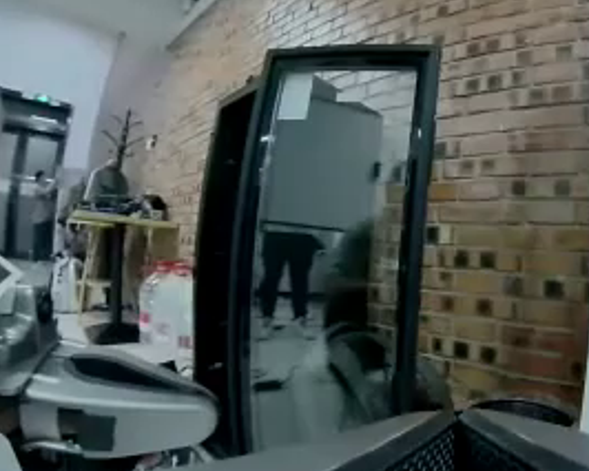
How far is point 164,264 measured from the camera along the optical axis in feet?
6.12

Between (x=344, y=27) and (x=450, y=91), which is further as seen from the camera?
(x=344, y=27)

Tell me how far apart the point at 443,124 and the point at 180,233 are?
1789 mm

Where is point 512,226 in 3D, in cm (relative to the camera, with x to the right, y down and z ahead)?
(48.7, -2.5, 65.3)

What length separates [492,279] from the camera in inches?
26.86

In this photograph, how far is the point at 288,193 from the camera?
0.71 metres

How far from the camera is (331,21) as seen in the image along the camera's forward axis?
133.0 centimetres

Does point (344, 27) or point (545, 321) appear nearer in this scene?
point (545, 321)

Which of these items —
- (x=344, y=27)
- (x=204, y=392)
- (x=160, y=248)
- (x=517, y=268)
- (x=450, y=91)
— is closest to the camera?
(x=204, y=392)

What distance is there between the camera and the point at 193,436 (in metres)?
0.18

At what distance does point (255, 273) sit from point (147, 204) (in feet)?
5.77

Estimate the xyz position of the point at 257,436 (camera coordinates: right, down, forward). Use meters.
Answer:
(-0.107, 0.423, 0.703)

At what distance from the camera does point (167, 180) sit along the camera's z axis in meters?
2.58

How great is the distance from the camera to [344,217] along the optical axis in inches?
26.04

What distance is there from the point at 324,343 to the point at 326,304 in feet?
0.27

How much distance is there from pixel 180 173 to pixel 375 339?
204.8 centimetres

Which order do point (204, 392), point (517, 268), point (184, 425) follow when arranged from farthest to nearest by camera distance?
point (517, 268) > point (204, 392) > point (184, 425)

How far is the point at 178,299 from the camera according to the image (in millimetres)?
1631

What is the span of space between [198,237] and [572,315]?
100.8cm

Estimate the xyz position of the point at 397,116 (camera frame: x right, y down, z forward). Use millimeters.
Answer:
(181, -233, 609)

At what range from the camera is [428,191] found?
547 millimetres

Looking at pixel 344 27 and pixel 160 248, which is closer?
pixel 344 27

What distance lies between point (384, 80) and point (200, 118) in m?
1.81
